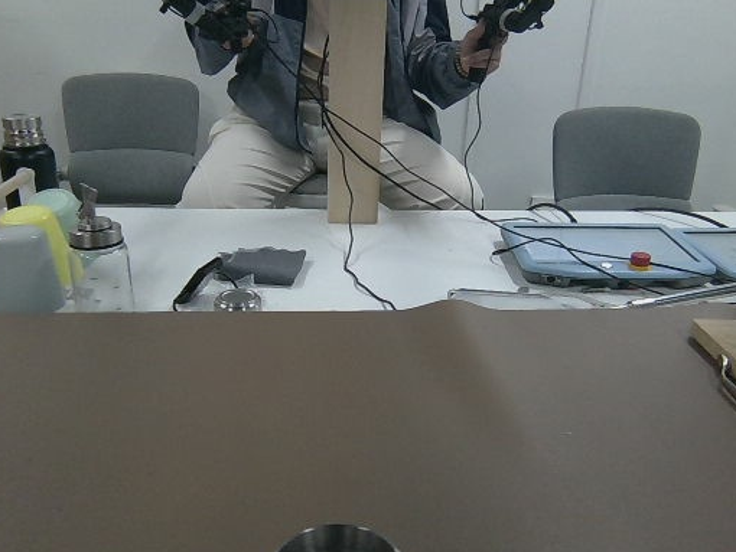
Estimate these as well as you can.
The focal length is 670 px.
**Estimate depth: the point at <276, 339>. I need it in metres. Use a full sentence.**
The point at <276, 339> has a depth from the camera of 0.609 m.

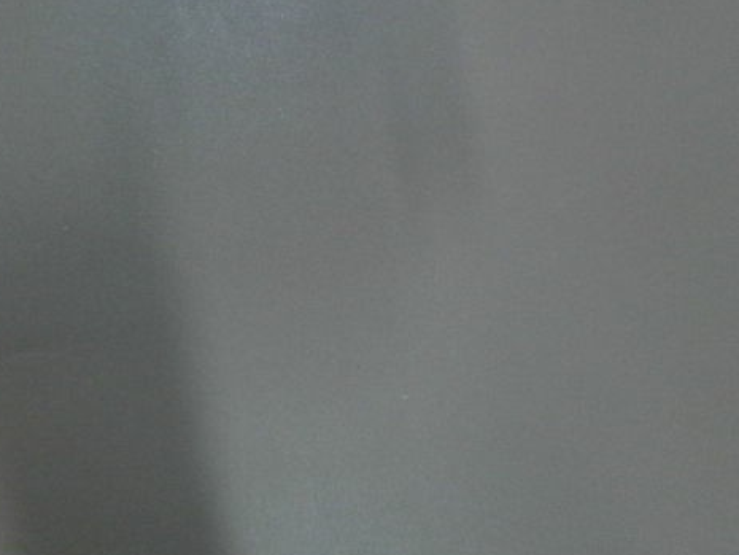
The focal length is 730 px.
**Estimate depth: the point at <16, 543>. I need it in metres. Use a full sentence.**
The point at <16, 543> has a depth from the camera of 0.332 m.

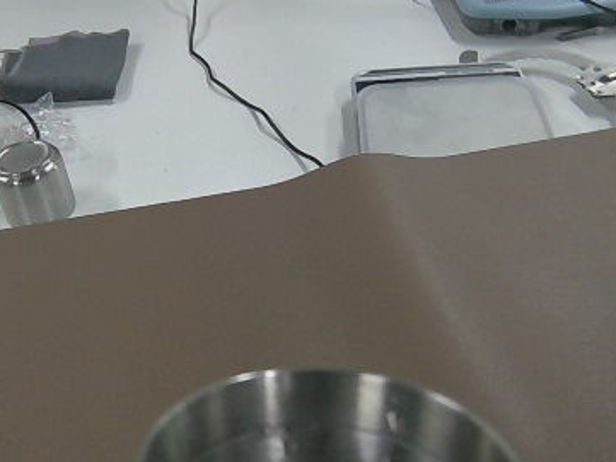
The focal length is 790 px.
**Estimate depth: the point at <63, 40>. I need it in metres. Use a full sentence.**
The point at <63, 40> has a depth from the camera of 0.805 m.

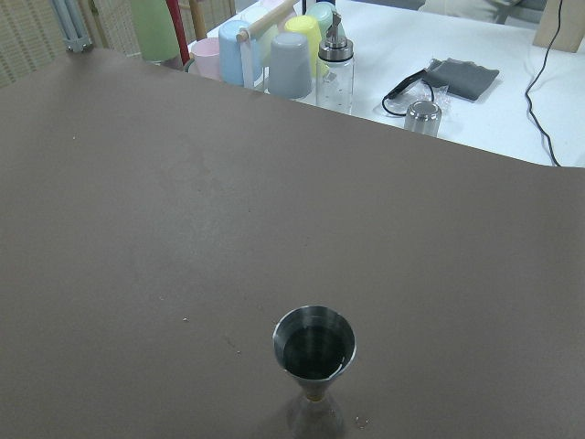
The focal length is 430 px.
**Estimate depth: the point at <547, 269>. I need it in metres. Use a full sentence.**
The point at <547, 269> has a depth from the camera of 0.408 m.

